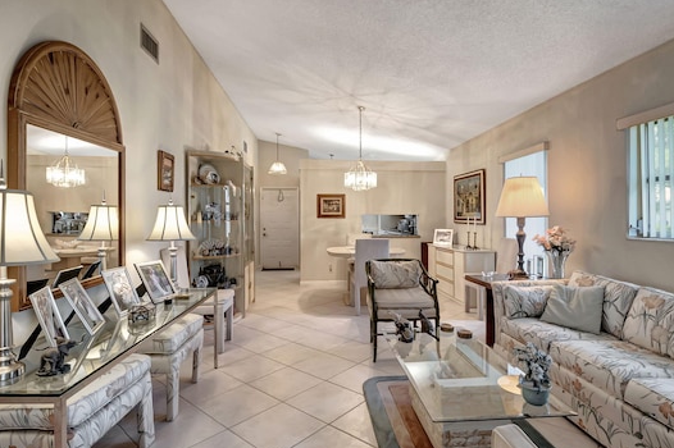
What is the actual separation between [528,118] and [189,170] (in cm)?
396

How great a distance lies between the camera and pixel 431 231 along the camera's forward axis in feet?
22.8

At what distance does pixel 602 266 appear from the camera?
10.4 ft

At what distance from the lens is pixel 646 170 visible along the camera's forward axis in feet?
9.22

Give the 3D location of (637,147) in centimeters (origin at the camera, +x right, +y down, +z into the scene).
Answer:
(242, -61, 286)

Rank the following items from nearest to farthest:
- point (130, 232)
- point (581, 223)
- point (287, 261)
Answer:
point (130, 232), point (581, 223), point (287, 261)

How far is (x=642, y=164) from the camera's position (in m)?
2.83

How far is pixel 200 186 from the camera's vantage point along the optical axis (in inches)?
162

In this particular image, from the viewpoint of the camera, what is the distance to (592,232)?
3.26 metres

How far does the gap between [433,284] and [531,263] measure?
4.86 ft

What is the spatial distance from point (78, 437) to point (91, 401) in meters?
0.14

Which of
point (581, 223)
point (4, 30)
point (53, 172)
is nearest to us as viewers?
point (4, 30)

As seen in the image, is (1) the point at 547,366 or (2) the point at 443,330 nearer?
(1) the point at 547,366

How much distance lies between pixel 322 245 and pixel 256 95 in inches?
118

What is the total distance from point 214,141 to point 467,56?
334 centimetres

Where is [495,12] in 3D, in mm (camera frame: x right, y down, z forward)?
(1071, -1434, 2411)

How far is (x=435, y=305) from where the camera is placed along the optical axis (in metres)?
3.36

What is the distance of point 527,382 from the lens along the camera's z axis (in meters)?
1.70

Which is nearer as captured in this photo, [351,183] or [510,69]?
[510,69]

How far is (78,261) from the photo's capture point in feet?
6.88

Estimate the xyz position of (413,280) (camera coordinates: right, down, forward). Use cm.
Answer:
(84, 63, 390)

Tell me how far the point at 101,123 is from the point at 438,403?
2.60 meters

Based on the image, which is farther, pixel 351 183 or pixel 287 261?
pixel 287 261
